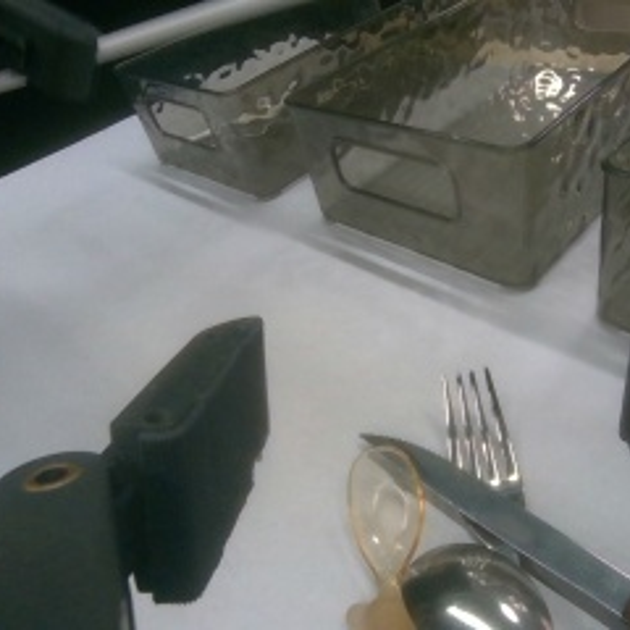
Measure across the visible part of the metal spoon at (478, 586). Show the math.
Real size ≈ 4.0 cm
Endpoints: (402, 586), (534, 586)
Size in pixels = 534 - 402 = 132 px
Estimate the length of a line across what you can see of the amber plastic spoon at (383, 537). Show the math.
Real size ≈ 2.1 cm
Endpoints: (354, 537), (417, 538)
Size in pixels = sqrt((417 - 354)^2 + (538 - 537)^2) = 63 px
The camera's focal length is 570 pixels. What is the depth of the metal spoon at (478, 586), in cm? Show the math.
Distance = focal length * real size / size in pixels = 570 * 4.0 / 132 = 17.3 cm
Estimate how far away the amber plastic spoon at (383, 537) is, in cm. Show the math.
Distance = focal length * real size / size in pixels = 570 * 2.1 / 63 = 19.0 cm
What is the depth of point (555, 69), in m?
0.464
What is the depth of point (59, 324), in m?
0.326
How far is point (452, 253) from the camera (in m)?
0.292
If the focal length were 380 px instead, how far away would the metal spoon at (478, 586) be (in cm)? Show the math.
Distance = focal length * real size / size in pixels = 380 * 4.0 / 132 = 11.5 cm
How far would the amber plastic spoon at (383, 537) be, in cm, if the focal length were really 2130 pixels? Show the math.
Distance = focal length * real size / size in pixels = 2130 * 2.1 / 63 = 71.0 cm
